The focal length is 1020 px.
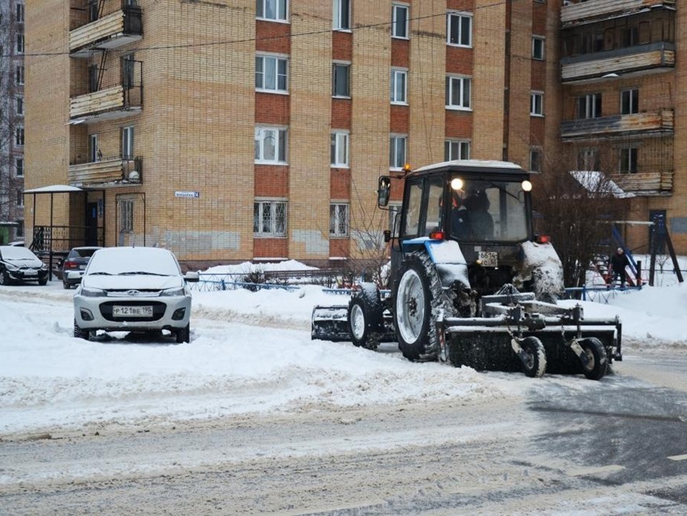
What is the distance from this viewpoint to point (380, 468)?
7090mm

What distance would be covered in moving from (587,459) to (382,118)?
32.9 meters

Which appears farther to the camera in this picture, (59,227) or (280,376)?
(59,227)

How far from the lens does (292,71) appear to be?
37312 mm

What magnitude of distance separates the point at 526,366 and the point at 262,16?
91.0 feet

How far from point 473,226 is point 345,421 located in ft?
16.2

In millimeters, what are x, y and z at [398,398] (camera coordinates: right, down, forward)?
(531, 1364, 9945)

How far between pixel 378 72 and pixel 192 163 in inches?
336

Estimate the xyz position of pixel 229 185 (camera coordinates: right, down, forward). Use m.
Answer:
(-4.03, -2.57, 36.22)

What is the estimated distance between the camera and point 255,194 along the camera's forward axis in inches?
1457

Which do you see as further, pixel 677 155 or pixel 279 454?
pixel 677 155

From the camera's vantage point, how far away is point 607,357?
39.3ft

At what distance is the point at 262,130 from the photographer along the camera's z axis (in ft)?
122

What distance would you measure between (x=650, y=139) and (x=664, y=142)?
0.74 metres

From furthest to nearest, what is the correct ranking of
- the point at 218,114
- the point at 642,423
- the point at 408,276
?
the point at 218,114
the point at 408,276
the point at 642,423

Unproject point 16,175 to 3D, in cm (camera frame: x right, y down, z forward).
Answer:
(-2526, -638, 7906)

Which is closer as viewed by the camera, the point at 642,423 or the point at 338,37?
the point at 642,423

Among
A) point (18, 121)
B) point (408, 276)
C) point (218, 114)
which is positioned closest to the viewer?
point (408, 276)

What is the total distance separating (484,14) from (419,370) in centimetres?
3285

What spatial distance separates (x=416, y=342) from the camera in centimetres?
1291

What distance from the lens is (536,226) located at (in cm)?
2600

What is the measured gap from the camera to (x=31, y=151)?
4459 cm

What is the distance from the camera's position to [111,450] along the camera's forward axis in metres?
7.59
